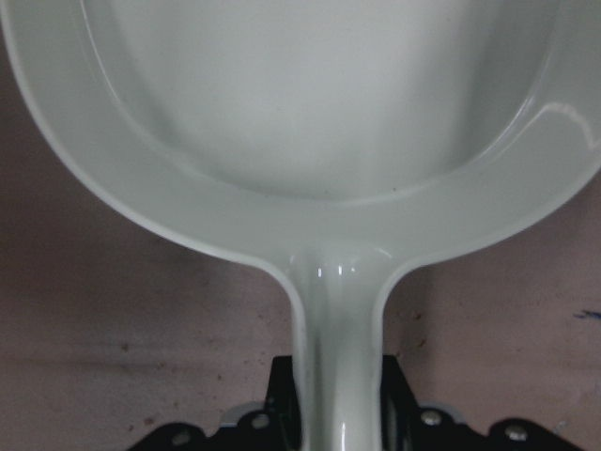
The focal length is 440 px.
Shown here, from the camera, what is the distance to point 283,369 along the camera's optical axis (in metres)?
0.145

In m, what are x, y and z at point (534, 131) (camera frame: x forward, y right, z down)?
(0.186, 0.099, -0.040)

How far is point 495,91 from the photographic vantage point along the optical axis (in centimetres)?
19.5

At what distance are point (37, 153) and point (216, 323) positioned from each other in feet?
0.371

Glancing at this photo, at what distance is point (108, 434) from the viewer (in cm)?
21.9

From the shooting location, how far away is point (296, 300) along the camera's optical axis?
0.508ft

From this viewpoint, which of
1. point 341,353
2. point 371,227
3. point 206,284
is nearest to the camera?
point 341,353

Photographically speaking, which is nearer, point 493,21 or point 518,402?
point 493,21

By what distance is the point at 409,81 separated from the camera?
0.192 m

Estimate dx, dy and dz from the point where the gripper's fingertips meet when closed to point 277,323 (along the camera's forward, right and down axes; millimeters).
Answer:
(53, -24, -10)

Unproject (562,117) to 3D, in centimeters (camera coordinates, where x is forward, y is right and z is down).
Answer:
(17.5, 10.4, -4.3)

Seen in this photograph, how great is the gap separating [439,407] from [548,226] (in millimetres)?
134

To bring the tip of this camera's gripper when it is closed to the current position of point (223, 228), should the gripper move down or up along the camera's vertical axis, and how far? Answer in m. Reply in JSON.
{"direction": "up", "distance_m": 0.056}

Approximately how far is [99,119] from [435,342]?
0.186 metres

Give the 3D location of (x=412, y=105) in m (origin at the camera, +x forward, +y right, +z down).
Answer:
(0.195, 0.049, -0.054)

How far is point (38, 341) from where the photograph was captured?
210mm

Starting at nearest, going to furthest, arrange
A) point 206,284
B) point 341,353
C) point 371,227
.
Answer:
1. point 341,353
2. point 371,227
3. point 206,284

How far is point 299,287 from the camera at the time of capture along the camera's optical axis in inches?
6.27

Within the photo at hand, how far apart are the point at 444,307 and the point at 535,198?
0.260 ft

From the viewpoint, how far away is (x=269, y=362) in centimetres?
21.6

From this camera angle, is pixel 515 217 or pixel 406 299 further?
pixel 406 299

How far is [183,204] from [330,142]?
7.0 cm

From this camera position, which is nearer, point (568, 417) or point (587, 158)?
point (587, 158)

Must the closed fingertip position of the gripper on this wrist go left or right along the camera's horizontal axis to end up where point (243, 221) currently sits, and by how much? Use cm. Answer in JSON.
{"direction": "left", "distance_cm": 3.7}

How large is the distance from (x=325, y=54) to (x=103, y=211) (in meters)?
0.123

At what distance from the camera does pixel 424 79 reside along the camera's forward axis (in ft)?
0.629

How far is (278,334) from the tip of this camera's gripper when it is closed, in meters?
0.059
